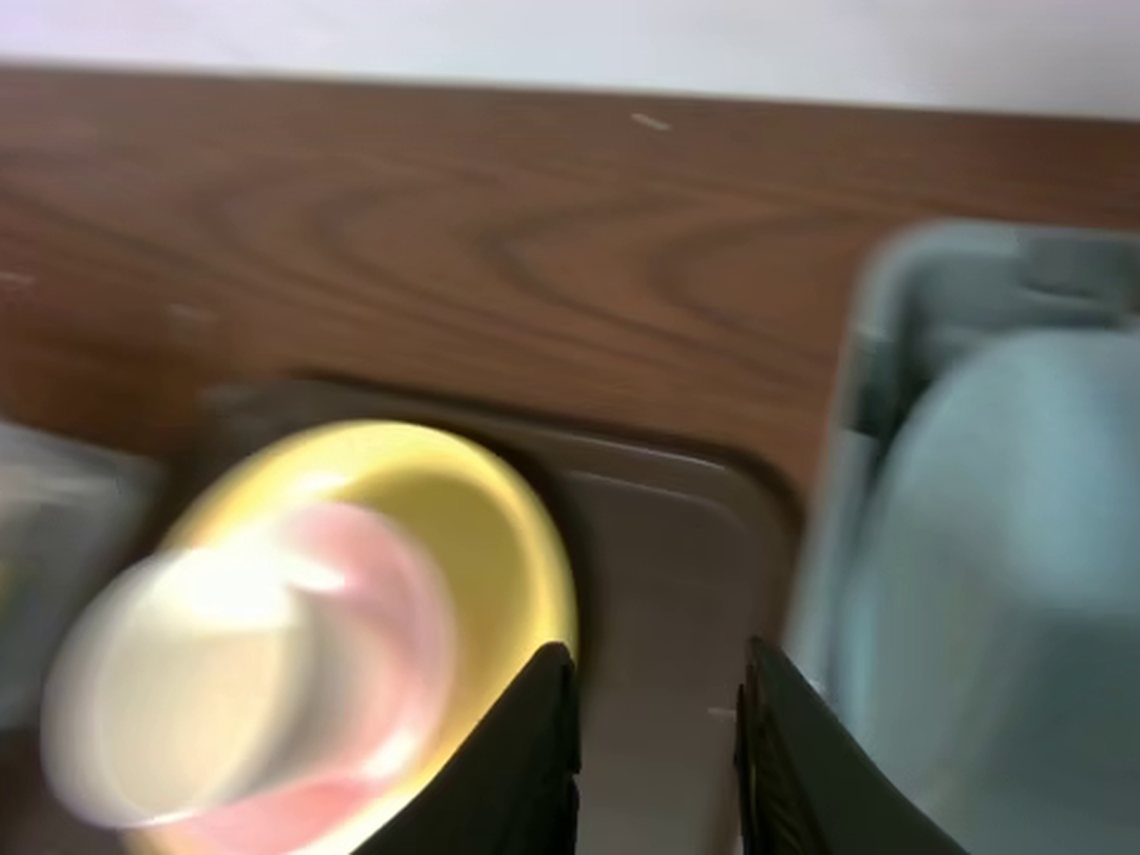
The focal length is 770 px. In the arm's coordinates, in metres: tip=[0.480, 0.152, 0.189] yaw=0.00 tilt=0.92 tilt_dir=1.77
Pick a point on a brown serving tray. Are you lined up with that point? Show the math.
Brown serving tray: at (673, 514)
Spot straight below the gripper: (784, 773)
Gap right in the image: about -0.036 m
Gap up in the image: about 0.093 m
Image right, in the arm's axes = (cos(yaw), sin(yaw)) = (cos(0.00), sin(0.00)) = (1.000, 0.000)
Image up, in the arm's axes = (-sin(yaw), cos(yaw)) = (0.000, 1.000)
Move = gap right * image right + gap up * image up = -0.036 * (1.000, 0.000) + 0.093 * (0.000, 1.000) = (-0.036, 0.093) m
Goal = tip + move = (0.480, 0.152) + (-0.036, 0.093) = (0.444, 0.245) m
Length of the move = sqrt((-0.036)^2 + 0.093^2) = 0.100 m
Lined up (within 0.02 m)? 0.100 >= 0.02, so no
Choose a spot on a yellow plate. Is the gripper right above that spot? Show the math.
Yellow plate: at (393, 466)
Spot straight below the gripper: (784, 773)
Gap right in the image: about -0.155 m
Gap up in the image: about 0.119 m
Image right, in the arm's axes = (cos(yaw), sin(yaw)) = (cos(0.00), sin(0.00)) = (1.000, 0.000)
Image up, in the arm's axes = (-sin(yaw), cos(yaw)) = (0.000, 1.000)
Move = gap right * image right + gap up * image up = -0.155 * (1.000, 0.000) + 0.119 * (0.000, 1.000) = (-0.155, 0.119) m
Goal = tip + move = (0.480, 0.152) + (-0.155, 0.119) = (0.325, 0.271) m
Length of the move = sqrt((-0.155)^2 + 0.119^2) = 0.195 m
Lined up (within 0.02 m)? 0.195 >= 0.02, so no
